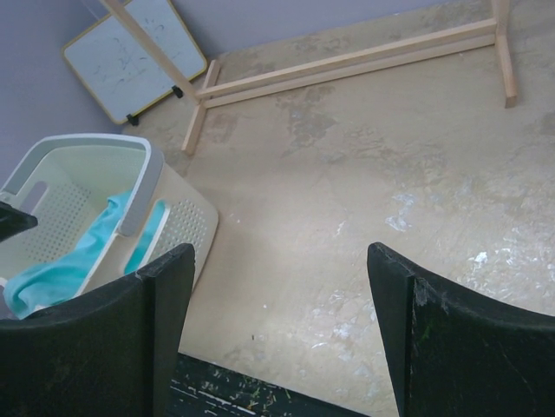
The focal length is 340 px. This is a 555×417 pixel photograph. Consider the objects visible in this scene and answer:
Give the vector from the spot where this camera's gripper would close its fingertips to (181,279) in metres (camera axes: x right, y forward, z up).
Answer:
(-0.037, -0.020, -0.009)

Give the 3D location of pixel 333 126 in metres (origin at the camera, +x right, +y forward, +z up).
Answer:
(0.089, 0.608, 0.155)

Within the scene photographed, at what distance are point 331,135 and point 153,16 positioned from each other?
1.785 ft

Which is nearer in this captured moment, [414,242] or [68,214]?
[414,242]

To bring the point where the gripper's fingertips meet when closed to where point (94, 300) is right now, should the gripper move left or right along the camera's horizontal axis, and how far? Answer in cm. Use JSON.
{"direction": "left", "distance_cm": 4.6}

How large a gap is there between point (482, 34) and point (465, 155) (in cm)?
21.3

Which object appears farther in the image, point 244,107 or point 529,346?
point 244,107

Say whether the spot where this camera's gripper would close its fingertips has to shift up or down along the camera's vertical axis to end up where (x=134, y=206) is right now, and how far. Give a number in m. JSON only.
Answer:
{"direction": "up", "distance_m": 0.025}

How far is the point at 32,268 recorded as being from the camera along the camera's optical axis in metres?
0.530

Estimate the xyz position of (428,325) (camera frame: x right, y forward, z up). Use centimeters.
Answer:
(3.7, 8.7, -2.9)

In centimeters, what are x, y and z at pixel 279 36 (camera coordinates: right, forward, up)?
(-0.9, 80.1, 41.9)

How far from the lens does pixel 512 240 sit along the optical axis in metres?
0.407

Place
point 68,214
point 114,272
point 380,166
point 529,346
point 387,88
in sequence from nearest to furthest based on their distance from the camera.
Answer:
1. point 529,346
2. point 114,272
3. point 380,166
4. point 387,88
5. point 68,214

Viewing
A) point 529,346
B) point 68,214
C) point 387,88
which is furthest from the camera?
point 68,214

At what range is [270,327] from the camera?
1.605 ft

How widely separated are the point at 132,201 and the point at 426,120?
1.472 feet

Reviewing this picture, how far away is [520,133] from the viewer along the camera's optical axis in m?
0.459

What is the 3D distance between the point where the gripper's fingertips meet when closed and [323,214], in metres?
0.392

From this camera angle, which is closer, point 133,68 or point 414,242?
point 414,242

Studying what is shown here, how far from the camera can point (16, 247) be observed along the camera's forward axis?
0.638 meters

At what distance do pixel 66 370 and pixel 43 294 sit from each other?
542mm

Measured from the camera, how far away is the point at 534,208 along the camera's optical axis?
1.352 feet

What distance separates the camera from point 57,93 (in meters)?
0.815

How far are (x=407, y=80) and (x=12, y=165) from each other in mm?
834

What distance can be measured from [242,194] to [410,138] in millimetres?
303

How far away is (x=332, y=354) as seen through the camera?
0.437m

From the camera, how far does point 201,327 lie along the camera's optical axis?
53.9cm
